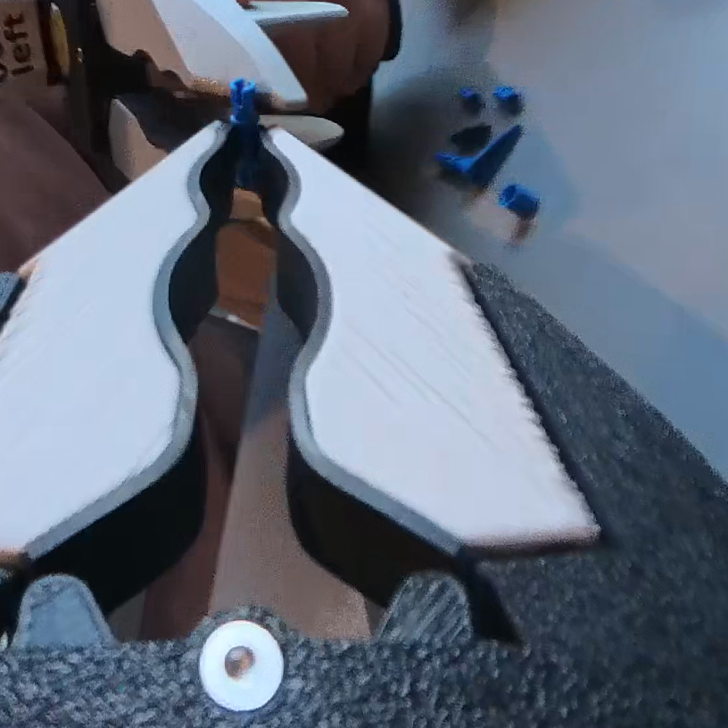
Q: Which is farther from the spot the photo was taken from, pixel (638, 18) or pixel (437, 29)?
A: pixel (437, 29)
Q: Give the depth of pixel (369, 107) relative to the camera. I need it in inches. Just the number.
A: 13
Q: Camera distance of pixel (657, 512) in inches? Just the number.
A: 3
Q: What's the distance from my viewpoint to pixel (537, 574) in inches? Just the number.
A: 3
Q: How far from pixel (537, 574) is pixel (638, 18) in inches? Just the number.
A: 7
